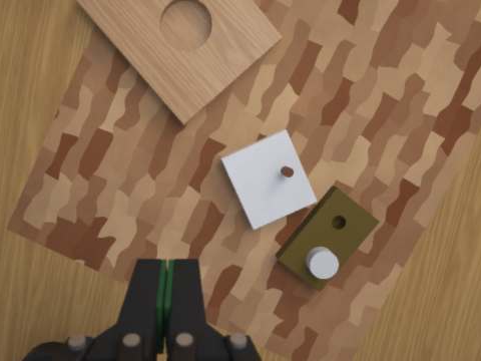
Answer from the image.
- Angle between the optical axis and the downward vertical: 8°
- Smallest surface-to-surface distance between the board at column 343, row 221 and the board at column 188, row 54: 12 cm
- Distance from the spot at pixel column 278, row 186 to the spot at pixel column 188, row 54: 12 cm
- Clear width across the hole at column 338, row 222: 1 cm
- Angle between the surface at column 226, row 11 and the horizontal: 0°
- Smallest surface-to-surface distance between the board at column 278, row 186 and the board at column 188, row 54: 4 cm
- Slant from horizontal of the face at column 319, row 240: 0°
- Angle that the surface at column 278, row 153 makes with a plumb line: 90°
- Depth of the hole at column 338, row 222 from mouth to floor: 1 cm
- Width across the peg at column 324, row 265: 2 cm
